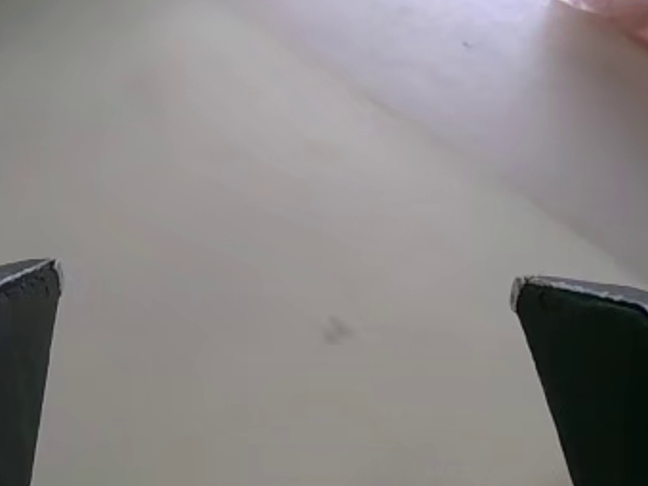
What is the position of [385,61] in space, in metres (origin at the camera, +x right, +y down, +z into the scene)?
(0.029, -0.088, 0.373)

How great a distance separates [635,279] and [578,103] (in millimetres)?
108

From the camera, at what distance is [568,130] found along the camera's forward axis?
36.0cm

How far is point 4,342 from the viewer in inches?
3.03

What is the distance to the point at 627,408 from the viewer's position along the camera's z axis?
3.19 inches

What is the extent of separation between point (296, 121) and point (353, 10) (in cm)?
9.8

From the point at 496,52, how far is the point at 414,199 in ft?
0.40

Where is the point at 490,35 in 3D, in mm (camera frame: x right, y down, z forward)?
(85, -108, 402)

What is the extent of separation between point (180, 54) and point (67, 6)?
0.07m

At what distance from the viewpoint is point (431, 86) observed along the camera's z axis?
0.37m

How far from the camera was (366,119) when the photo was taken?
0.34 meters

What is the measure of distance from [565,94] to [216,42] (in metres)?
0.17

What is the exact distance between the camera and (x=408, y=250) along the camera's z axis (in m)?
0.29

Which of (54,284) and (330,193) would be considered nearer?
(54,284)

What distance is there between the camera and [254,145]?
12.49 inches

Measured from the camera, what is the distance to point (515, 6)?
424 mm

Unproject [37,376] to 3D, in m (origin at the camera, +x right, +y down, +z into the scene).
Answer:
(-0.036, 0.017, 0.090)

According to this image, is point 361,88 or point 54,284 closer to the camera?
point 54,284

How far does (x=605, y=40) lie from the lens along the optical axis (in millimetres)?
415

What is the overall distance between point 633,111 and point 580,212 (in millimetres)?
84
